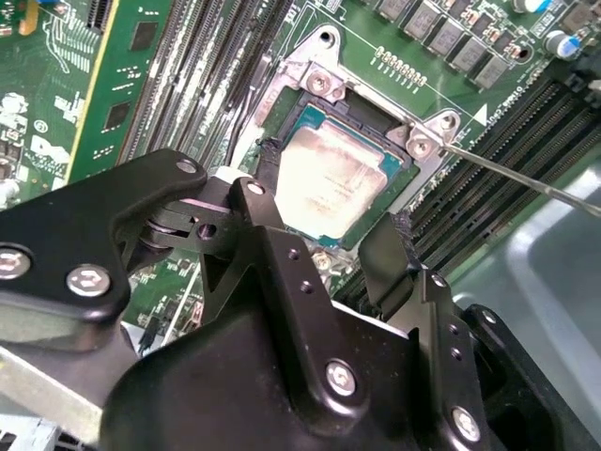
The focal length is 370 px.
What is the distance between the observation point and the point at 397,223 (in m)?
0.14

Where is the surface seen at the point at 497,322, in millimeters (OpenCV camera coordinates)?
(60, 30, 112)

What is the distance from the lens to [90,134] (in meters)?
0.12

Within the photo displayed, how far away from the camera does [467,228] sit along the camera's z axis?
0.17 m

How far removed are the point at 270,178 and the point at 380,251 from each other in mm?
50

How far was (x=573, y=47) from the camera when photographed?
0.12 metres

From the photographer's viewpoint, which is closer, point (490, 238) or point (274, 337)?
point (274, 337)

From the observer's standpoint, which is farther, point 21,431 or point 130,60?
point 21,431

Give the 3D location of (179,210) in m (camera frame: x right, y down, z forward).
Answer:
(-0.031, -0.003, 0.098)

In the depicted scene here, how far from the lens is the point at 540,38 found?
0.12 meters

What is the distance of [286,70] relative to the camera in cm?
13.3

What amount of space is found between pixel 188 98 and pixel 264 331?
10.2 centimetres

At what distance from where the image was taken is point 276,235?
0.288ft

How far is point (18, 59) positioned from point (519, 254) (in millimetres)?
219

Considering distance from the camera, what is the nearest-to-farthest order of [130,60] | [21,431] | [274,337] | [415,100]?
[274,337] < [130,60] < [415,100] < [21,431]

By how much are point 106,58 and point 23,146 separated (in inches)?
3.24

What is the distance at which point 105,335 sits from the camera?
0.199ft

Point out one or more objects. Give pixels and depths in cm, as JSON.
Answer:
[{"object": "cpu", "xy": [331, 179], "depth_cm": 15.0}]
